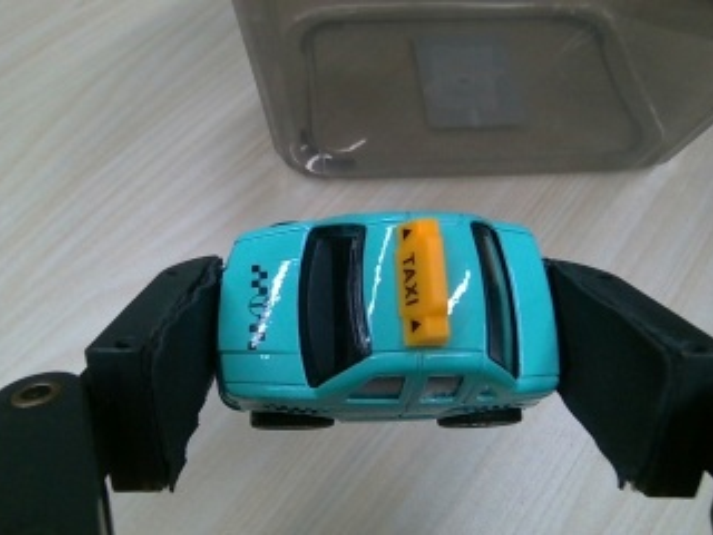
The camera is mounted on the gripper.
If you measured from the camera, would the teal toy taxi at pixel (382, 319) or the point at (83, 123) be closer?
the teal toy taxi at pixel (382, 319)
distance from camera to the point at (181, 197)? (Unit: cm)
22.6 cm
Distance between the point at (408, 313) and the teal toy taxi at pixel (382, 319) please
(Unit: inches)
0.2 in
